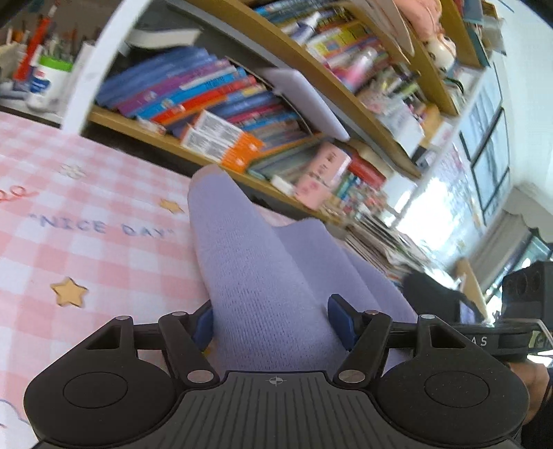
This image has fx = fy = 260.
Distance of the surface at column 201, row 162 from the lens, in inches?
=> 18.1 in
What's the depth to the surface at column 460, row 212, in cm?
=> 185.1 cm
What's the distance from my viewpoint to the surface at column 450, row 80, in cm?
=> 63.1 cm
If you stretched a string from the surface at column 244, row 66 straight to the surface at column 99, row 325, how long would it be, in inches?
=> 22.4 in
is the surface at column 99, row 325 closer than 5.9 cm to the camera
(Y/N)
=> N
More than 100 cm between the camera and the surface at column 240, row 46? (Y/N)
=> N
